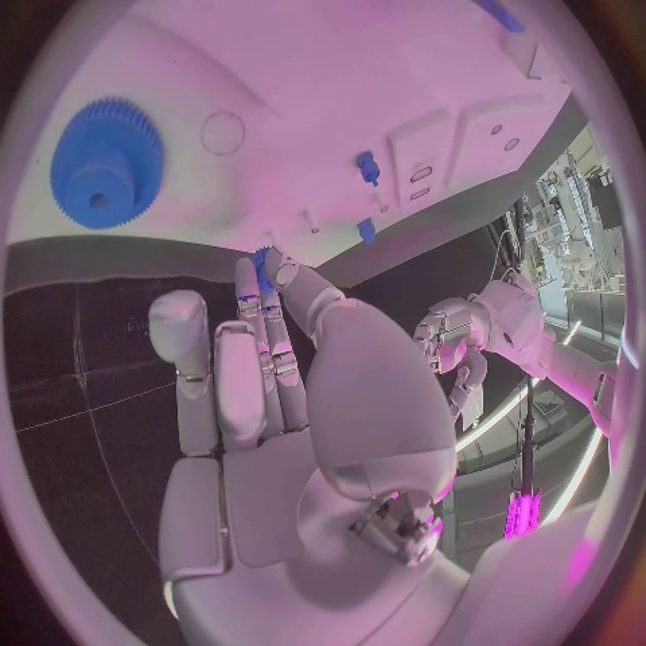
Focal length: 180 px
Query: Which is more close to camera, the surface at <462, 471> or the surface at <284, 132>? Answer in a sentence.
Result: Comparing how far the surface at <462, 471> and the surface at <284, 132> are from the camera, the nearer is the surface at <284, 132>.
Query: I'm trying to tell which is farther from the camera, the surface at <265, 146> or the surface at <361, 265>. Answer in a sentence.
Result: Between the surface at <265, 146> and the surface at <361, 265>, the one lying at greater depth is the surface at <361, 265>.
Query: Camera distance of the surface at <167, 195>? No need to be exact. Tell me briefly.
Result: The surface at <167, 195> lies at roughly 3in from the camera.
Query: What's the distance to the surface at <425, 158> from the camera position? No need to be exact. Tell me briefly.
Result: The surface at <425, 158> sits 5in from the camera.
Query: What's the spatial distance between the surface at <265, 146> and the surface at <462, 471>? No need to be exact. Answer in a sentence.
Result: The estimated distance from the surface at <462, 471> to the surface at <265, 146> is 137in.
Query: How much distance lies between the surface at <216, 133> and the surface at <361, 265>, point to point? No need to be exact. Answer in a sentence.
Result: The straight-line distance between the surface at <216, 133> and the surface at <361, 265> is 17in.
